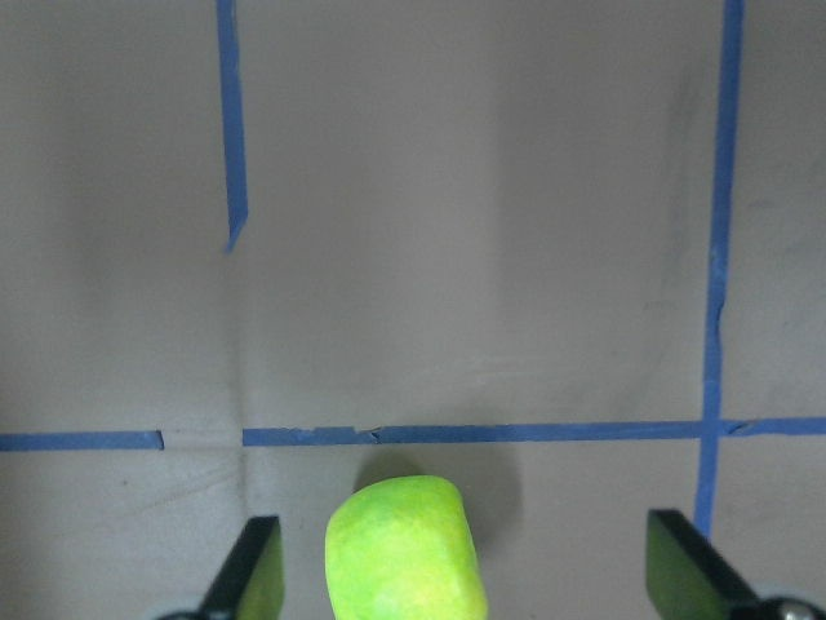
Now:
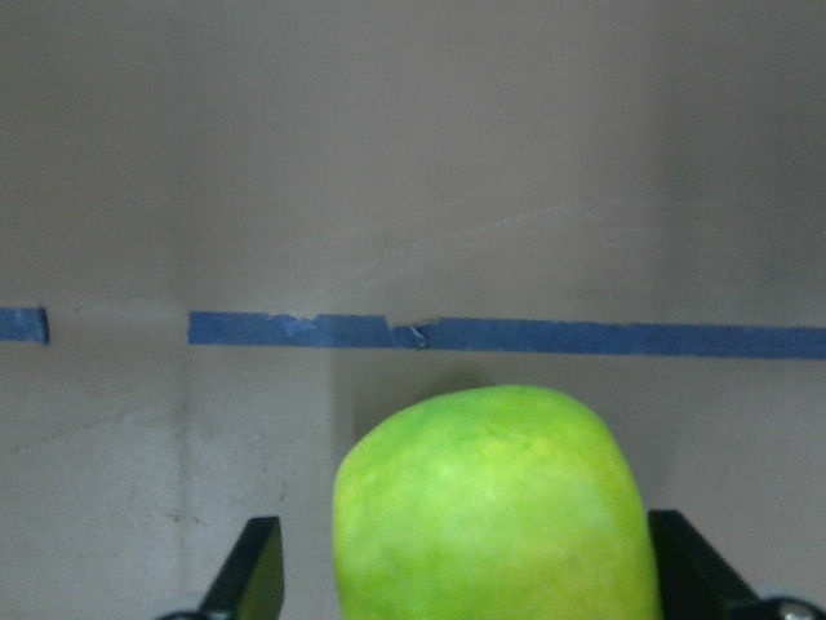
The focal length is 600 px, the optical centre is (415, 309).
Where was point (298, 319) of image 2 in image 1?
[304, 430]
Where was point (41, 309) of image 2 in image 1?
[158, 431]
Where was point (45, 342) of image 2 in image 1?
[162, 449]
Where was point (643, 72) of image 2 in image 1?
[495, 285]
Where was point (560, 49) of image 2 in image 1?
[446, 274]
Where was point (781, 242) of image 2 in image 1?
[581, 376]
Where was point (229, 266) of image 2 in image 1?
[263, 403]
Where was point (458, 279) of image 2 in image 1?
[394, 405]
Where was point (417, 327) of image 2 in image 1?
[372, 432]
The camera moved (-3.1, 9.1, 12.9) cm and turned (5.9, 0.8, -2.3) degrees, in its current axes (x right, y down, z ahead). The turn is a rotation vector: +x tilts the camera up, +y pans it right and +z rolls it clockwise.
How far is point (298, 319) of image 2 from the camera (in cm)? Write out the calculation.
Same point in image 1: (304, 430)
Lens distortion: small
With the camera's turn undone = (304, 430) rotated by (-5.9, -0.8, 2.3) degrees = (286, 491)
Parallax in y = 491 - 319 = 172 px
Pixels from centre = 491 - 309 = 182 px
Depth = (focal length × move down - pixels from centre × move ahead) / parallax = (600 × 9.1 - 182 × 12.9) / 172 = (5460 - 2347.8) / 172 = 3112.2 / 172 = 18.1 cm
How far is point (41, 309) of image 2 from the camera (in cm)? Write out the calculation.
Same point in image 1: (158, 431)
Lens distortion: small
With the camera's turn undone = (158, 431) rotated by (-5.9, -0.8, 2.3) degrees = (135, 487)
Parallax in y = 487 - 309 = 178 px
Pixels from centre = 487 - 309 = 178 px
Depth = (focal length × move down - pixels from centre × move ahead) / parallax = (600 × 9.1 - 178 × 12.9) / 178 = (5460 - 2296.2) / 178 = 3163.8 / 178 = 17.8 cm
